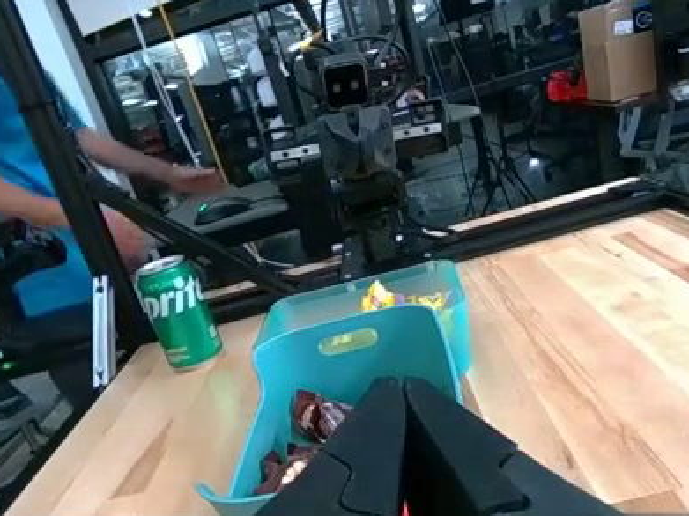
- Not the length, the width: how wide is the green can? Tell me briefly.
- The green can is approximately 6.1 cm in width.
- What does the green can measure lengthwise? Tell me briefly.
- The actual length of the green can is close to 12.4 cm.
